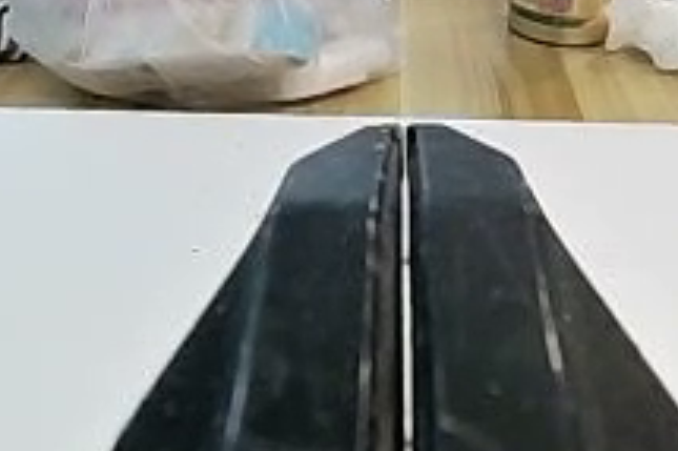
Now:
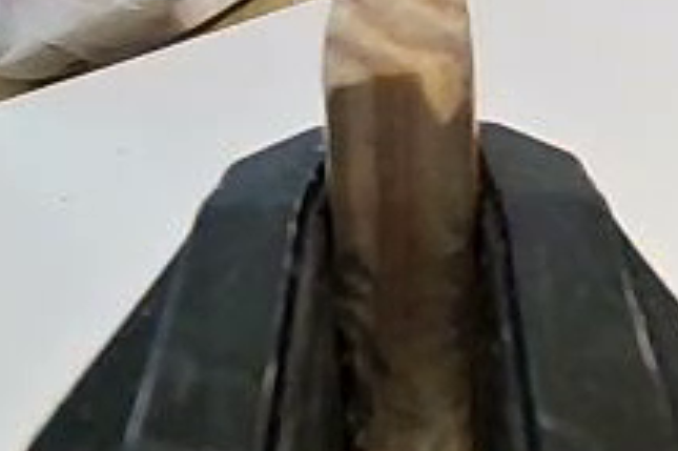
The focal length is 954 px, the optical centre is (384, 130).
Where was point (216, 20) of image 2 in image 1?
[310, 101]
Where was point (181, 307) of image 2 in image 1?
on the gripper
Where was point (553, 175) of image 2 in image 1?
on the gripper
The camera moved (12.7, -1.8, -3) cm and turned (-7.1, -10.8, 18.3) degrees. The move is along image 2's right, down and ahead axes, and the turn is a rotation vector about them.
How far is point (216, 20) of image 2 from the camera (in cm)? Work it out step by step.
In image 1: (310, 101)
Lens distortion: small
With the camera's turn undone = (310, 101) rotated by (7.1, 10.8, -18.3) degrees = (463, -21)
Shift in x = 463 − 216 = 247 px
Pixels from centre = 463 − 384 = 79 px
Depth = (focal length × move right − pixels from centre × move ahead) ÷ shift = (954 × 12.7 − 79 × (-3)) ÷ 247 = (12115.8 − (-237)) ÷ 247 = 12352.8 ÷ 247 = 50.0 cm
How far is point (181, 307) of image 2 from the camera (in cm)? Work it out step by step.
In image 1: it moves with the camera, so can't triangulate
Depth ≈ 6.8 cm
